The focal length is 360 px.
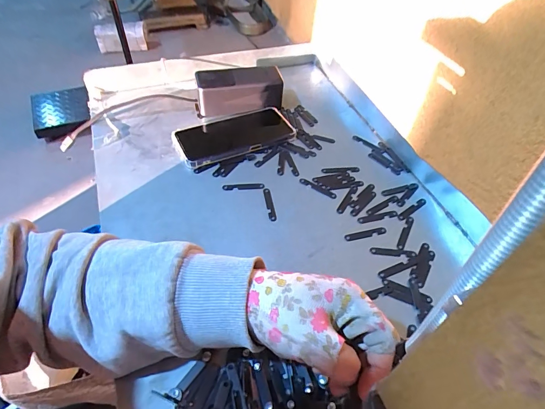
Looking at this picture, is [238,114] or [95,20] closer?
[238,114]

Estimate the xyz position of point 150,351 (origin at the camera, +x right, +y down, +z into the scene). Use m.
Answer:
(-0.097, 0.117, 0.286)

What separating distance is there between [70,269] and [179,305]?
0.308 feet

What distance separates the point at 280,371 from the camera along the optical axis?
31.4cm

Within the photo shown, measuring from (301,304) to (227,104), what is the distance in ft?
1.216

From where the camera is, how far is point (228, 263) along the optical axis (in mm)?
272

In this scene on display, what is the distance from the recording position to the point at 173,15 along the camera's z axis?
2.144 m

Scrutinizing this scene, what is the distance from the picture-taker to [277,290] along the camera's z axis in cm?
24.9

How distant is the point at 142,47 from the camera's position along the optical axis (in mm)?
2216

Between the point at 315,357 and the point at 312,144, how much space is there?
348mm

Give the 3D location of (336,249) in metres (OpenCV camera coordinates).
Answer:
(0.071, 0.050, 0.399)

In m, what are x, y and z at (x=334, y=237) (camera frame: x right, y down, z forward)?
(0.070, 0.037, 0.409)

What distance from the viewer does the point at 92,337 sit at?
270 millimetres

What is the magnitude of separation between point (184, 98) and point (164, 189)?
0.179m

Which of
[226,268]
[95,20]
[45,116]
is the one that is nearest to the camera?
[226,268]

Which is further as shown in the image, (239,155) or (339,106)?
(339,106)

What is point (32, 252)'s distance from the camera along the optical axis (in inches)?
11.23

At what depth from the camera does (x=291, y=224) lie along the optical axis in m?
0.420

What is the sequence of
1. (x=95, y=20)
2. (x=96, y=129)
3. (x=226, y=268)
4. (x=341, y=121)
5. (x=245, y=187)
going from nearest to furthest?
1. (x=226, y=268)
2. (x=245, y=187)
3. (x=96, y=129)
4. (x=341, y=121)
5. (x=95, y=20)

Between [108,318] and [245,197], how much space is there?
22.2cm

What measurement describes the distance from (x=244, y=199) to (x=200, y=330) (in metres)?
0.206

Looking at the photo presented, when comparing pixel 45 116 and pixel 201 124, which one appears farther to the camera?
pixel 45 116

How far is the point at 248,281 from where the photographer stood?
10.14 inches
